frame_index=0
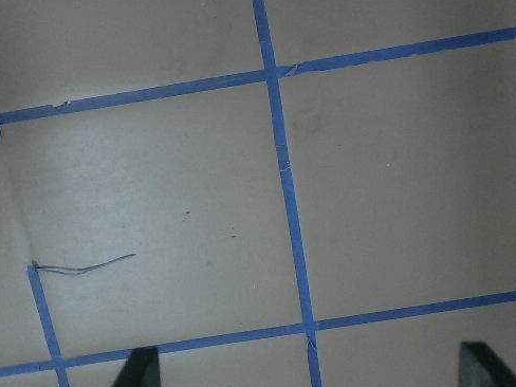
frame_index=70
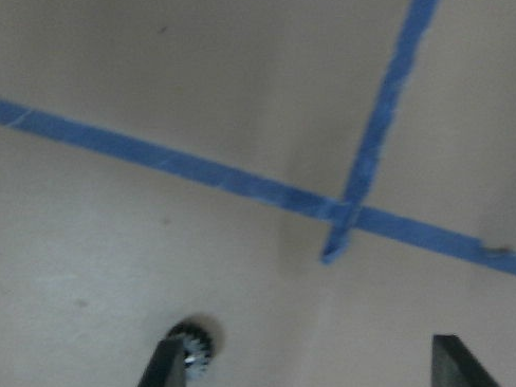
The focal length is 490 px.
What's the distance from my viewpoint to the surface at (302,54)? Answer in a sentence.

The camera sees the surface at (302,54) at a depth of 0.188 m.

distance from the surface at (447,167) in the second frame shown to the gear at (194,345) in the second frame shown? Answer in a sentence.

The surface at (447,167) in the second frame shown and the gear at (194,345) in the second frame shown are 0.127 m apart.

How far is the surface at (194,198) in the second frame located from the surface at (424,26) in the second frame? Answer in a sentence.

The actual distance between the surface at (194,198) in the second frame and the surface at (424,26) in the second frame is close to 0.112 m.

